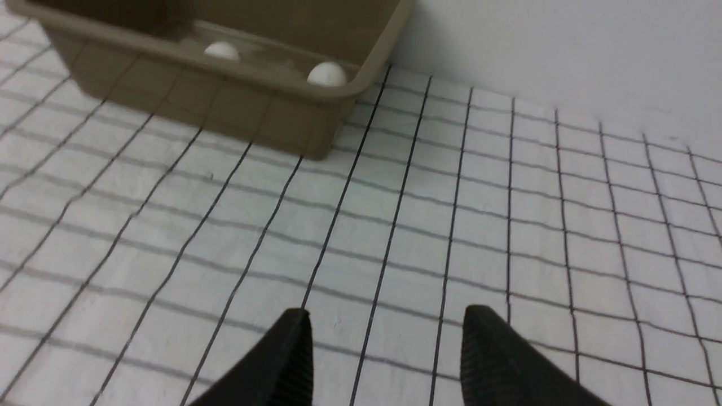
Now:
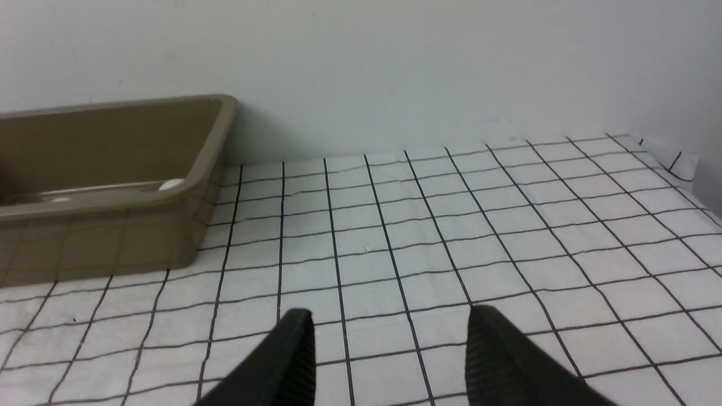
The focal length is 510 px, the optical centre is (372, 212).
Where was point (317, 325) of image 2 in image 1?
[422, 271]
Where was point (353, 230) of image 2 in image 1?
[479, 182]
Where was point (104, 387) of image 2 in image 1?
[227, 256]
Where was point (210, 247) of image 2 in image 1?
[342, 148]
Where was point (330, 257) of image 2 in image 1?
[449, 204]
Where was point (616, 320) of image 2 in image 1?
[708, 383]
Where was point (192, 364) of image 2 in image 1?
[305, 265]
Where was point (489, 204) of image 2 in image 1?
[624, 207]
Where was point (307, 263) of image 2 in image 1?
[426, 202]
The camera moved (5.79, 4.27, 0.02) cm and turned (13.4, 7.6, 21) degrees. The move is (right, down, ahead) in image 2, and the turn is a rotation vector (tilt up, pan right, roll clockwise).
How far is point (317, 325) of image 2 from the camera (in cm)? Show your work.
In image 1: (422, 271)
Lens distortion: small
Corrected for the turn = (422, 271) rotated by (-13.4, -7.6, -21) degrees = (397, 383)
Parallax in x = 397 - 317 = 80 px
Pixels from centre = 397 - 372 = 25 px
Depth = (focal length * move right - pixels from centre * move ahead) / parallax = (510 * 5.79 - 25 * 0.02) / 80 = (2952.9 - 0.5) / 80 = 2952.4 / 80 = 36.9 cm
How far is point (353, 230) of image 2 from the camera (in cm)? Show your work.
In image 1: (479, 182)
Lens distortion: small
Corrected for the turn = (479, 182) rotated by (-13.4, -7.6, -21) degrees = (416, 275)
Parallax in x = 416 - 353 = 63 px
Pixels from centre = 416 - 372 = 44 px
Depth = (focal length * move right - pixels from centre * move ahead) / parallax = (510 * 5.79 - 44 * 0.02) / 63 = (2952.9 - 0.88) / 63 = 2952.02 / 63 = 46.9 cm
